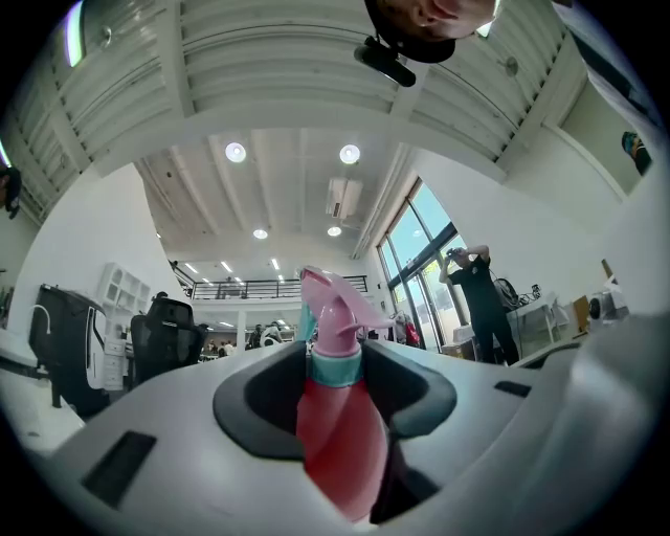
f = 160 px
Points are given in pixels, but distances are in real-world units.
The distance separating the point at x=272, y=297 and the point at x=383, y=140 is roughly 22.2 feet.
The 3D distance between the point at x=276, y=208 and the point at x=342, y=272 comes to 12.8 feet.
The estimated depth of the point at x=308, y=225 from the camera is 22.7 feet.
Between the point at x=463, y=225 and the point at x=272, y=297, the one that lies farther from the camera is the point at x=272, y=297.
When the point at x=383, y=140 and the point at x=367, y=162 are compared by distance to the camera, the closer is the point at x=383, y=140.
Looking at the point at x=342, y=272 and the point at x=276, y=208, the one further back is the point at x=342, y=272.
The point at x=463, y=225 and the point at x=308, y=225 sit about 19.2 feet from each other.
